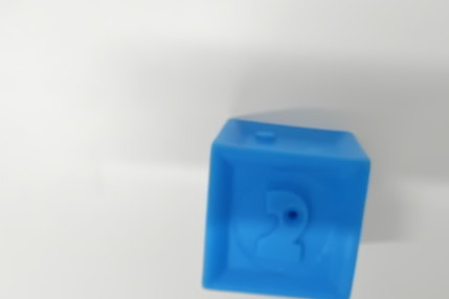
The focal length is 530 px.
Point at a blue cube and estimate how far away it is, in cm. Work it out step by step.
Pixel: (288, 189)
Endpoints: (208, 202), (362, 217)
Apparent size = sqrt((362 - 208)**2 + (217 - 202)**2) = 155 px
True size ~ 5.3 cm
Depth = focal length * true size / apparent size = 530 * 5.3 / 155 = 18.1 cm
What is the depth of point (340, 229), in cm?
18.6
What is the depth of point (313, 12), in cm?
21.2
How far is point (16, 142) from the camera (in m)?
0.228
